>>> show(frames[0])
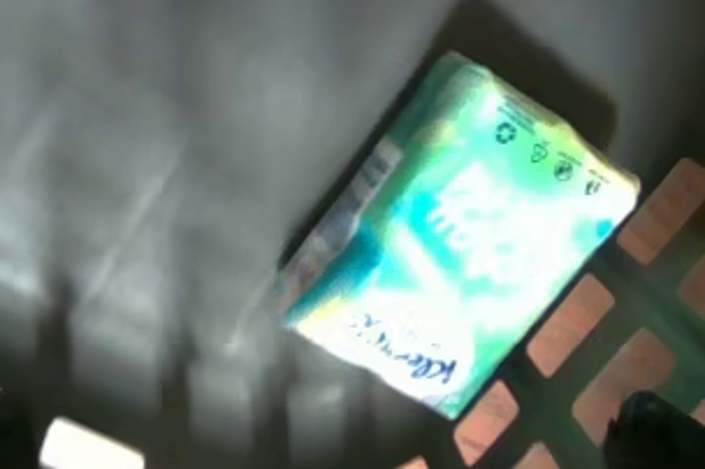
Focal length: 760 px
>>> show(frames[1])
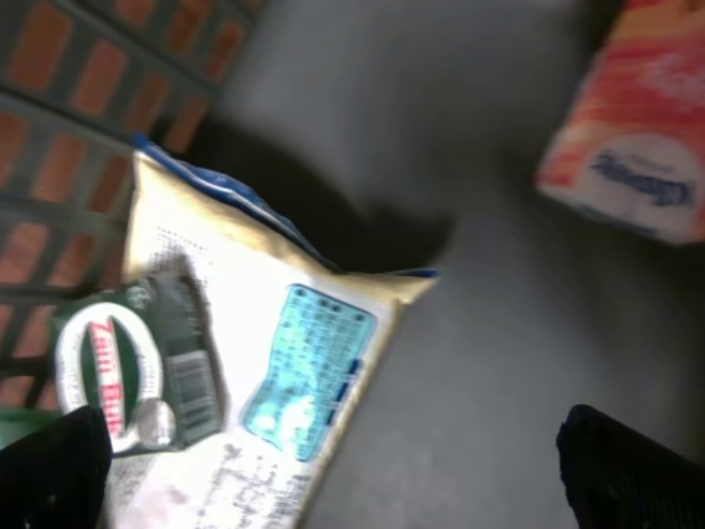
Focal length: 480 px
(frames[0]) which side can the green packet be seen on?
right

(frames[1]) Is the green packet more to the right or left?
left

